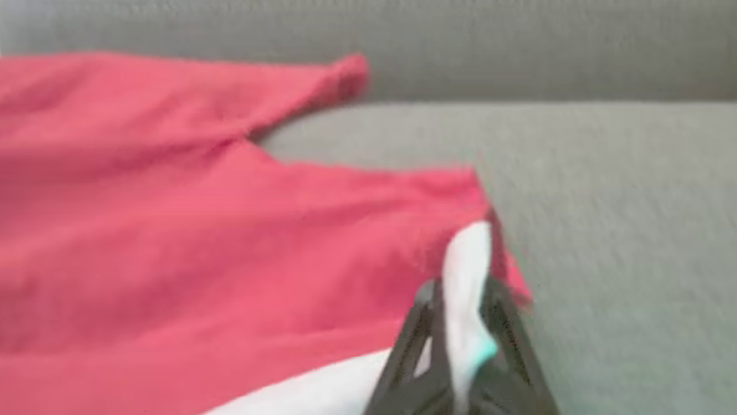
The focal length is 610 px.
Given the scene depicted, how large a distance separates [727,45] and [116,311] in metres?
0.388

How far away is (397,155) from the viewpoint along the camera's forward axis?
0.783ft

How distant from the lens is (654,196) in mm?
205

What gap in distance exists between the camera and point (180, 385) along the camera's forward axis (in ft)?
0.495

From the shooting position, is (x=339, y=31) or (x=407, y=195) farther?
(x=339, y=31)

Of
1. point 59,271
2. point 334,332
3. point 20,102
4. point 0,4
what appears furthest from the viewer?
point 0,4

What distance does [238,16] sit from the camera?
0.417 meters

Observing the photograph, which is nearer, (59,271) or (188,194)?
(59,271)

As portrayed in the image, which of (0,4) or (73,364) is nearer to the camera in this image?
(73,364)

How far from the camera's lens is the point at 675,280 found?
177mm

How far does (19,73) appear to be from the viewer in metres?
0.274

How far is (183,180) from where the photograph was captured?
0.219 metres

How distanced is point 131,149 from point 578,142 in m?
0.164

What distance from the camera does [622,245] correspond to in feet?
0.620

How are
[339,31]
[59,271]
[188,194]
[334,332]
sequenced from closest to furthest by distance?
[334,332] < [59,271] < [188,194] < [339,31]

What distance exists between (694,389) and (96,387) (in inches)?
5.95

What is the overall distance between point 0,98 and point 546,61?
29.4 centimetres

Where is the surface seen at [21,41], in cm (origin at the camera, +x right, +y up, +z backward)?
(-23.4, 11.2, -45.9)

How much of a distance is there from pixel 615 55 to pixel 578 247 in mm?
244

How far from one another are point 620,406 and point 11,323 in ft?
0.541

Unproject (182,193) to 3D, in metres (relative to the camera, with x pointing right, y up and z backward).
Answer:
(-0.060, 0.004, -0.213)

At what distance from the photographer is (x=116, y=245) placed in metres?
0.191

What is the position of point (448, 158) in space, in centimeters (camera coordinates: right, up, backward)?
(3.1, 1.9, -23.4)
